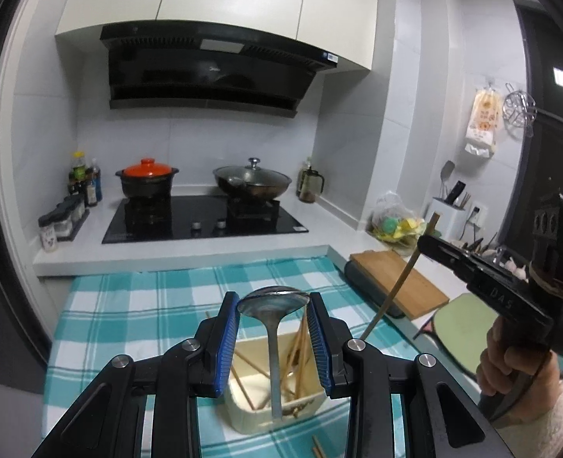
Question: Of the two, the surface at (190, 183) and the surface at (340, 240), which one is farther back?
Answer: surface at (190, 183)

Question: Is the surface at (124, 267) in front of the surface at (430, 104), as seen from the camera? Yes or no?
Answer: Yes

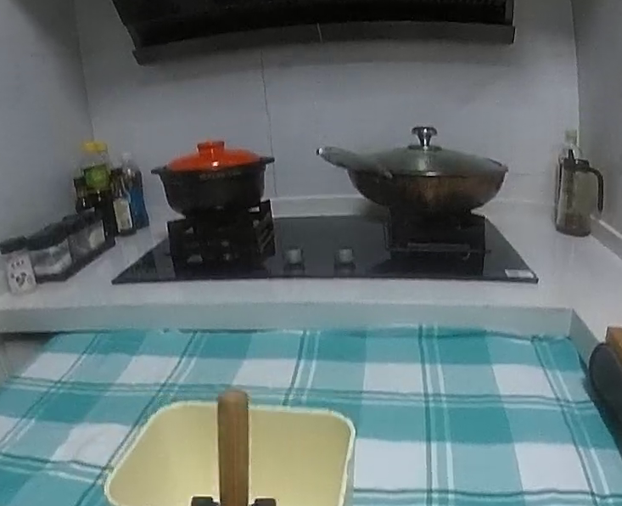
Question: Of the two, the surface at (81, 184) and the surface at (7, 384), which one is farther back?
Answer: surface at (81, 184)

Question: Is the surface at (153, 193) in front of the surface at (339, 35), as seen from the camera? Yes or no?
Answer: No

